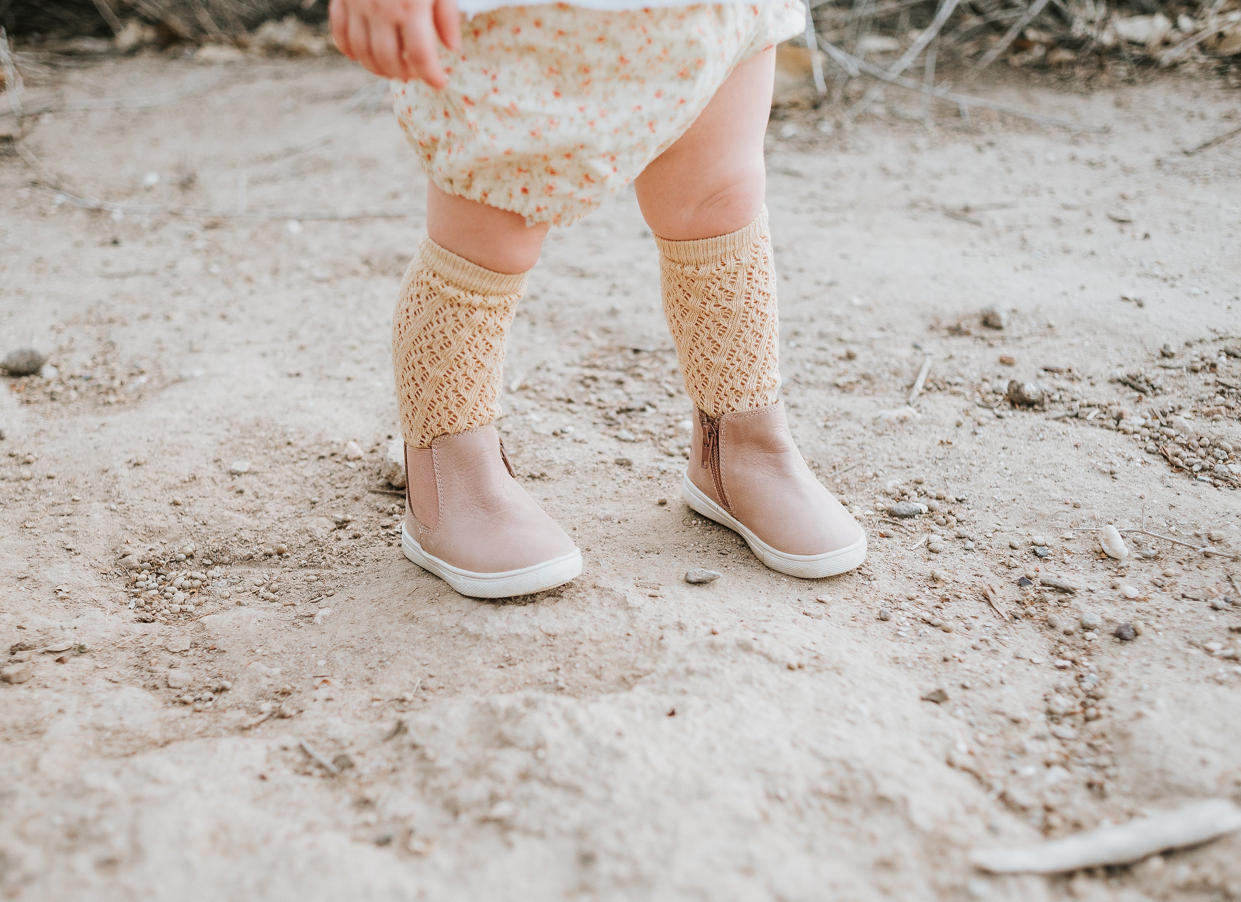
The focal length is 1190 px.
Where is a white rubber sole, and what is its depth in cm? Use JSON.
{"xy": [776, 555], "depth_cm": 75.3}
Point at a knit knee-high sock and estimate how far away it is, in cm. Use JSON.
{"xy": [449, 343], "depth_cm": 70.1}
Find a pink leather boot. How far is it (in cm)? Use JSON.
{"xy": [770, 494], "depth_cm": 76.3}
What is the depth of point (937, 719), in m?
0.63
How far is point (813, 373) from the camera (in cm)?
101.9
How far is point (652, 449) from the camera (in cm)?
93.8
